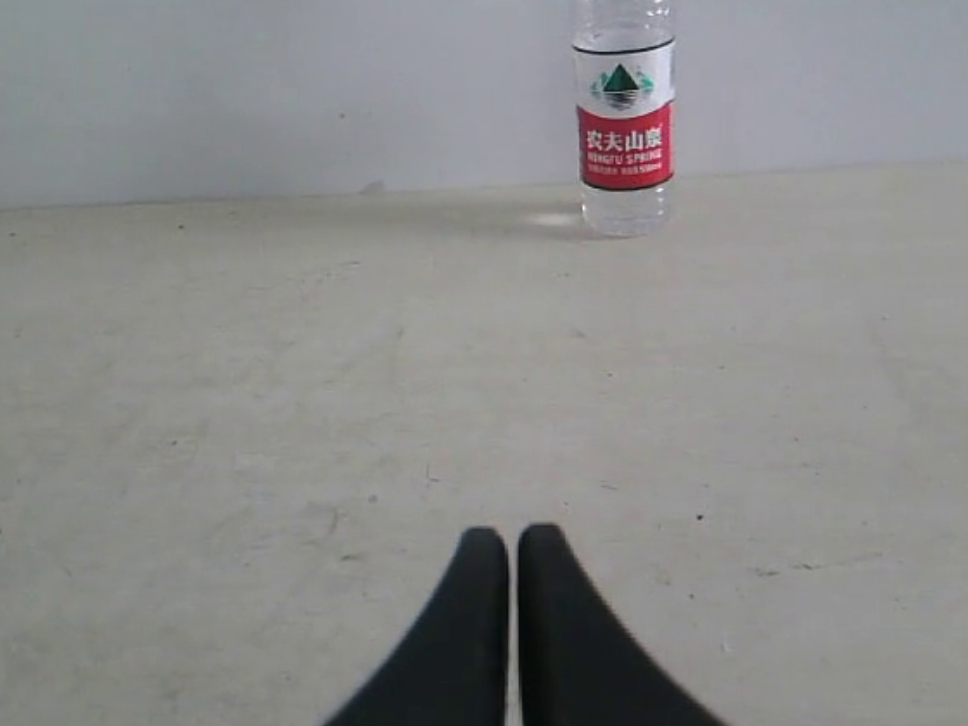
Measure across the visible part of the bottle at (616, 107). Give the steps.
Physical size ≈ 5.7 cm
Edges: (579, 107), (671, 107)
Size in pixels = 671 - 579 = 92 px
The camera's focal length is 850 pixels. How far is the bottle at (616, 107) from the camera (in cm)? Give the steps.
Distance from the camera = focal length × physical size / size in pixels = 850 × 5.7 / 92 = 52.7 cm
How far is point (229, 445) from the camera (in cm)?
44.2
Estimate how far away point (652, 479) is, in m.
0.388
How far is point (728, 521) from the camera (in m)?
0.362
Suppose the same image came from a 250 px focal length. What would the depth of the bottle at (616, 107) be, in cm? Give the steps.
Distance from the camera = focal length × physical size / size in pixels = 250 × 5.7 / 92 = 15.5 cm
